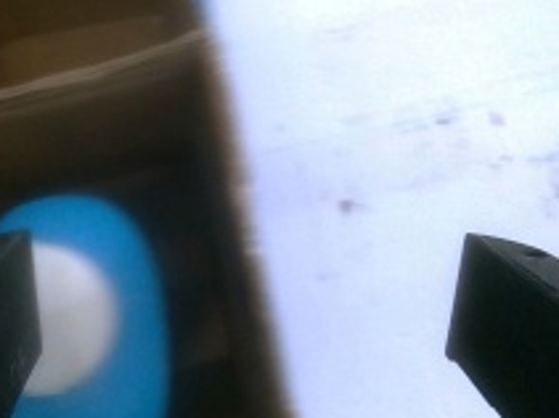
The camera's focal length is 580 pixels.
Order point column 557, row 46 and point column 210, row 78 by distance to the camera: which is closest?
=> In the depth comparison of point column 557, row 46 and point column 210, row 78, the closer one is point column 210, row 78.
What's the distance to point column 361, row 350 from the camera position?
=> The estimated depth of point column 361, row 350 from the camera is 12.8 inches.
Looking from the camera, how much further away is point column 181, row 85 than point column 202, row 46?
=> From the viewpoint, point column 181, row 85 is farther than point column 202, row 46 by approximately 1.0 inches.
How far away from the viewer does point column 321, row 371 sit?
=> The distance from the camera to point column 321, row 371 is 12.6 inches.
